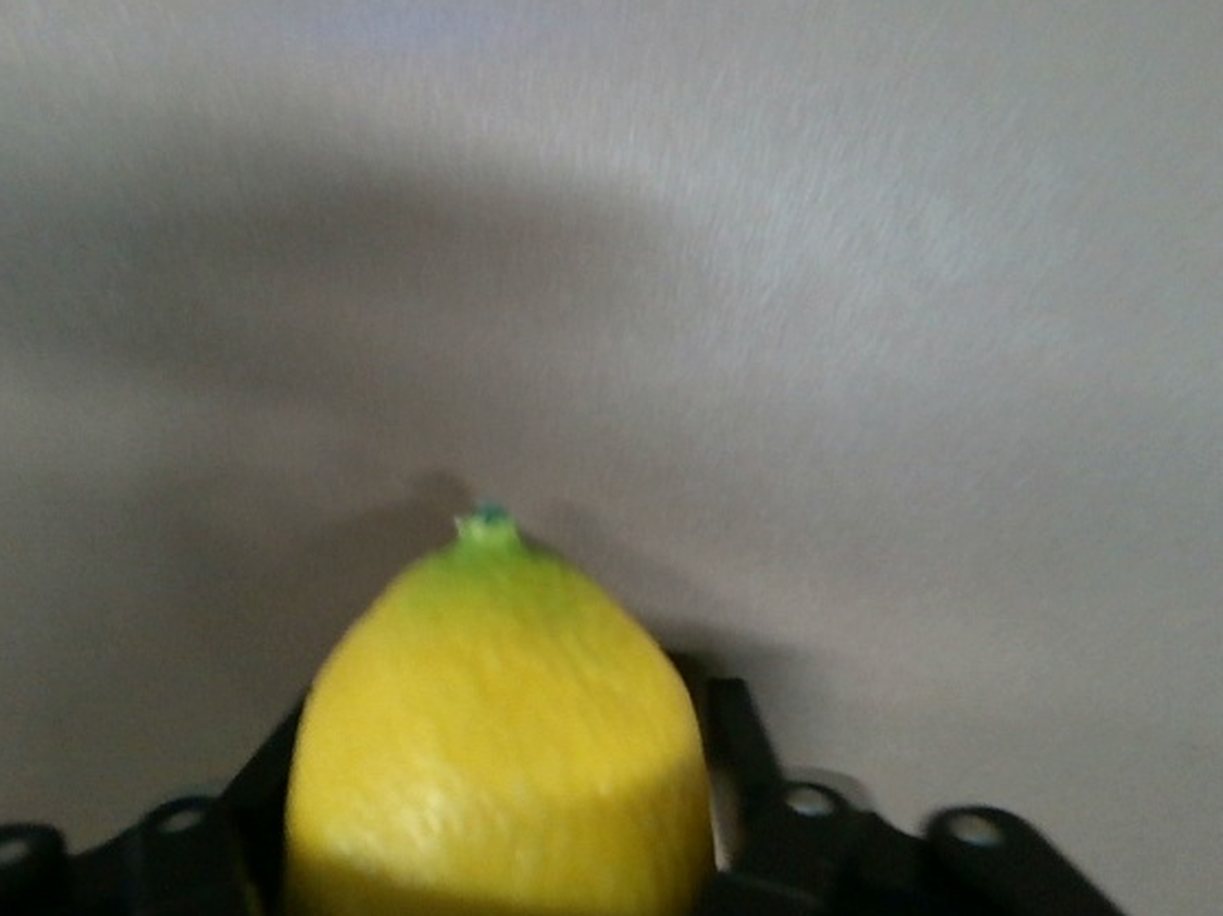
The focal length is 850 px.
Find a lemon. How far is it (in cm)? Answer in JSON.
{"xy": [497, 769], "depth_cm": 9.8}
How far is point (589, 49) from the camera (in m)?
0.130
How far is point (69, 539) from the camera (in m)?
0.140
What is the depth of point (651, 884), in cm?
9.8
